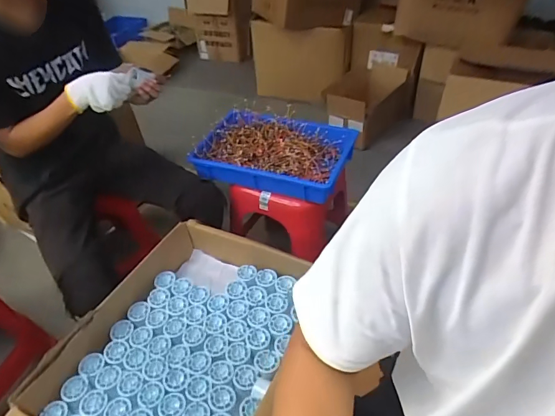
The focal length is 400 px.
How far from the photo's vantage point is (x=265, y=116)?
1.365 m

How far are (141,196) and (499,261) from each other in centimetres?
109.1

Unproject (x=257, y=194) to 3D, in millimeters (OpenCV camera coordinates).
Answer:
(-60, -40, 1197)

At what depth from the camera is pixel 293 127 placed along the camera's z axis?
129.7cm

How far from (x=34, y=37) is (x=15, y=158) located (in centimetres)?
31.6

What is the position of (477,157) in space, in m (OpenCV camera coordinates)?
(0.116, -0.029, 0.240)

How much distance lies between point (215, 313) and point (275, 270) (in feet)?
0.624

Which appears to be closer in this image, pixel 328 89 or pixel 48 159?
pixel 48 159

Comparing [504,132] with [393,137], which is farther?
[393,137]

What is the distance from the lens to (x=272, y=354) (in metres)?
0.903

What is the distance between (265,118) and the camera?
53.54 inches

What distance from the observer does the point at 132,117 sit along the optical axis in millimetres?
1619

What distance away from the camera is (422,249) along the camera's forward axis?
26.6 centimetres

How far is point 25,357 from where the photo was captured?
1214 mm

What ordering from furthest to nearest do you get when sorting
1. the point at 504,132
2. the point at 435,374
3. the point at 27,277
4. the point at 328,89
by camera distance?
the point at 328,89 > the point at 27,277 > the point at 435,374 > the point at 504,132

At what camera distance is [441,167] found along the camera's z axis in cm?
25.4

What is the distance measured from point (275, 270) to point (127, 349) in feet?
1.329

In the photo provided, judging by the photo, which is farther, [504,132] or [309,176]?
[309,176]

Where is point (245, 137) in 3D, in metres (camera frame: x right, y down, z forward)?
(-0.101, -0.221, 1.267)

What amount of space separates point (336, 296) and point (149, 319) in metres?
0.757

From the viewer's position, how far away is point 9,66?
1.085 metres

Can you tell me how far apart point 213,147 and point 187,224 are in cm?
29.2

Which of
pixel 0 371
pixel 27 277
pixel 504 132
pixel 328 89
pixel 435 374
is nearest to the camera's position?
pixel 504 132
